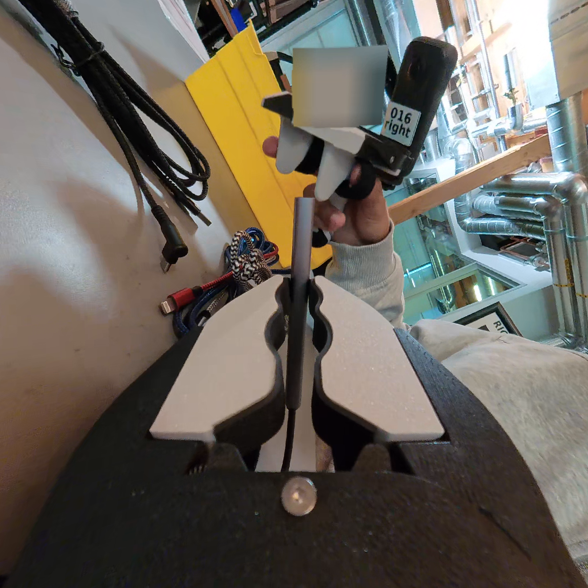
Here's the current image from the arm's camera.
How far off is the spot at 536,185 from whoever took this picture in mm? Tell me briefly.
From the lens, the spot at 536,185 is about 2326mm away.
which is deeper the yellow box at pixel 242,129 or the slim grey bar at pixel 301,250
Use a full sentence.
Comparing the yellow box at pixel 242,129 with the slim grey bar at pixel 301,250, the object at greater depth is the yellow box.
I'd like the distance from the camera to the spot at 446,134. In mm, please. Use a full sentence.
Looking through the camera, the spot at 446,134 is about 3968mm away.
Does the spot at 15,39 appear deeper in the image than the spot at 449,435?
yes
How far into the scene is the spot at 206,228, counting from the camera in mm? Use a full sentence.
Relative to the camera, the spot at 206,228 sits at a depth of 247mm.
